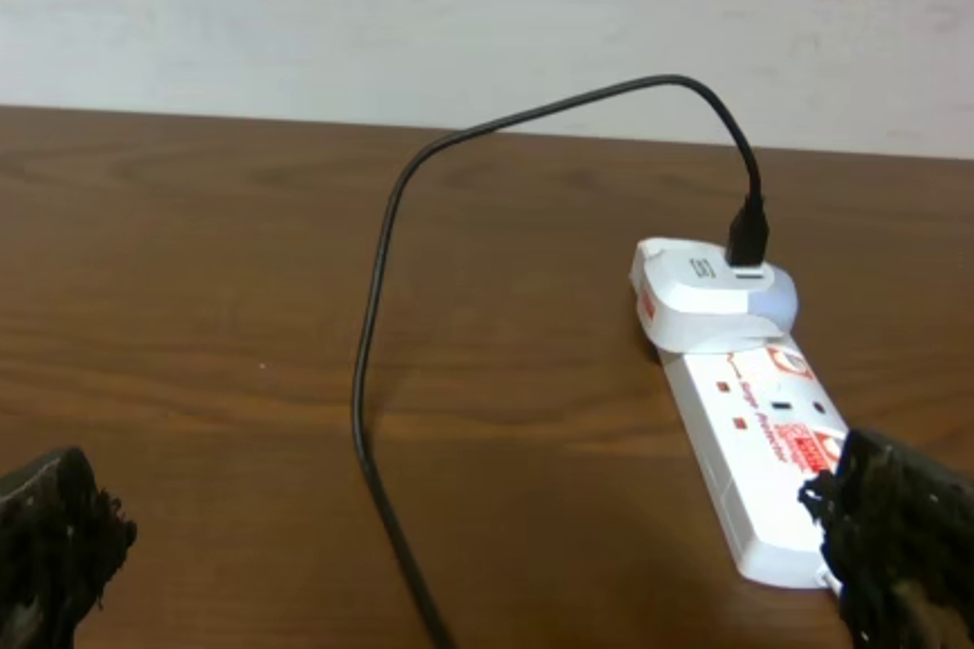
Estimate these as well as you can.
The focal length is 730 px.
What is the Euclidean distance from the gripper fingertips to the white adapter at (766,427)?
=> around 9.7 inches
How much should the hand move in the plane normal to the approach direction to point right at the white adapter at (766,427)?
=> 5.1 inches right, then 4.8 inches down
